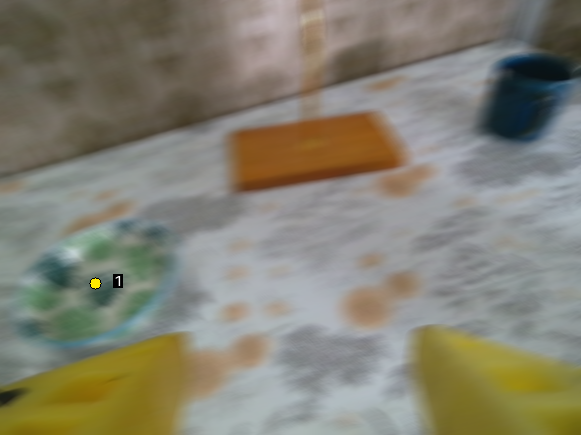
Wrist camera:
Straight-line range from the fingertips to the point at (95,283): 30.0 cm.
